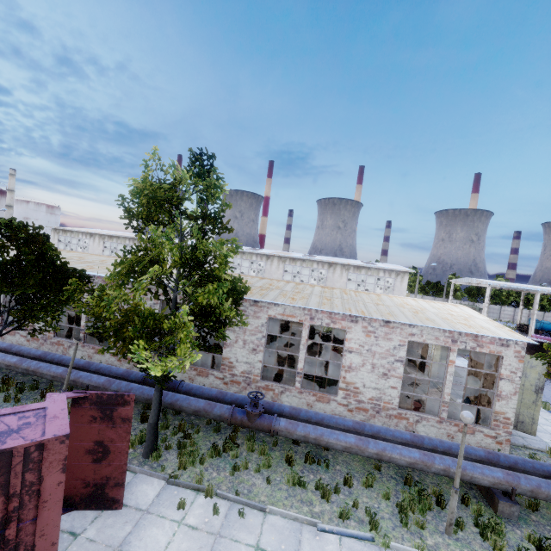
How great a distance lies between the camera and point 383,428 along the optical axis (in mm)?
10211

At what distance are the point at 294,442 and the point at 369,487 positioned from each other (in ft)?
9.59

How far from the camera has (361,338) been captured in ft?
40.5

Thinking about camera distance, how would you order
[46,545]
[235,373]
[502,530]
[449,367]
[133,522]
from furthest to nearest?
[235,373]
[449,367]
[502,530]
[133,522]
[46,545]

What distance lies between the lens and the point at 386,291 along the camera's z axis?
1662 inches

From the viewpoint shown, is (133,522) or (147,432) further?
(147,432)

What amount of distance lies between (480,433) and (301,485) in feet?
27.2

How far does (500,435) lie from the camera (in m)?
11.4

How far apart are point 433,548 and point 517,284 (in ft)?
180

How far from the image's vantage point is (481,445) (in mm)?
11508

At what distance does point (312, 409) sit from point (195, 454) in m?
5.78

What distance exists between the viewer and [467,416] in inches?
291

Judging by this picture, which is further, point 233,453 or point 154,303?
point 154,303

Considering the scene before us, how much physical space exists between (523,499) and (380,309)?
7986 mm

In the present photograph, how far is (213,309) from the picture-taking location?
9367 millimetres

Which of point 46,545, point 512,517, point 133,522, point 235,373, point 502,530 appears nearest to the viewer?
point 46,545

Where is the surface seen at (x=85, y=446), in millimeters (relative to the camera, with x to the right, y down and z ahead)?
(-4675, 4209, 6785)

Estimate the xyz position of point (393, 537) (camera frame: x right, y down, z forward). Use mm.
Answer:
(3123, 6966, 7320)

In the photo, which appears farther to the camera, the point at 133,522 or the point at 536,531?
the point at 536,531

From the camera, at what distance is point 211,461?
918 cm

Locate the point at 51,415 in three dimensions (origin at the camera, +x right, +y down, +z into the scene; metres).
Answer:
(-4.58, 2.85, 5.62)

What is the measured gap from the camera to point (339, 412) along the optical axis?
41.2ft

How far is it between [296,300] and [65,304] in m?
10.2
